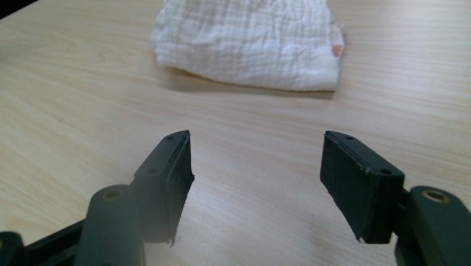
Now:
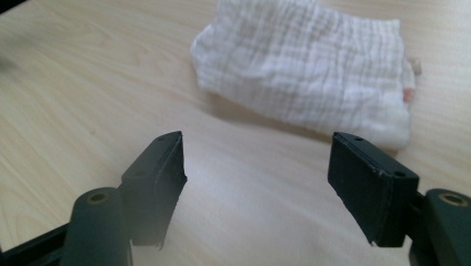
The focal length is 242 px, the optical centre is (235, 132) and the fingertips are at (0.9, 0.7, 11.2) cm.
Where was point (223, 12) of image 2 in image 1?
out of view
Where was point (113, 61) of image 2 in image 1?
[79, 62]
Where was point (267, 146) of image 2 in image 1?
[222, 104]
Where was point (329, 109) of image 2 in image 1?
[270, 63]
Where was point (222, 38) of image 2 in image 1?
[172, 13]
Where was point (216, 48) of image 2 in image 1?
[167, 23]
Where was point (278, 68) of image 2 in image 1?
[224, 34]
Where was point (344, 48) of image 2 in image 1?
[279, 16]
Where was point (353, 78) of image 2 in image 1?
[289, 38]
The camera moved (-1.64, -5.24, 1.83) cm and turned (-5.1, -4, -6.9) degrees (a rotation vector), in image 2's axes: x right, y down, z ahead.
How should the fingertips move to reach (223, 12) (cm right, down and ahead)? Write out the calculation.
In image 1: out of view, so can't triangulate
Depth by eye ≈ 18.3 cm
Right of the camera = (x − centre x) × depth / focal length = (223 − 235) × 18.3 / 242 = -0.9 cm
Down from the camera = (y − centre y) × depth / focal length = (12 − 132) × 18.3 / 242 = -9.1 cm
Offset = (right, down, depth) − fingertips = (-0.9, -9.1, 18.3) − (0.9, 0.7, 11.2) = (-1.8, -9.8, 7.1) cm
Between the fingers? no
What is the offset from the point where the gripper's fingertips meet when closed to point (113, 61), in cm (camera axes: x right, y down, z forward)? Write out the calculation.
In image 1: (79, 62)
Lens distortion: small
Corrected for the turn = (79, 62) rotated by (5.1, 4, 6.9) degrees = (108, 24)
Shift in y = 24 − 61 = -37 px
Pixels from centre = 24 − 132 = -108 px
Depth = (focal length × move down − pixels from centre × move ahead) / shift = (242 × (-5.24) − (-108) × 1.83) / (-37) = (-1268.08 − (-197.64)) / (-37) = -1070.44 / (-37) = 28.9 cm
Right of the camera = (x − centre x) × depth / focal length = (113 − 235) × 28.9 / 242 = -14.6 cm
Down from the camera = (y − centre y) × depth / focal length = (61 − 132) × 28.9 / 242 = -8.5 cm
Offset = (right, down, depth) − fingertips = (-14.6, -8.5, 28.9) − (0.9, 0.7, 11.2) = (-15.5, -9.2, 17.7) cm
Between the fingers? no
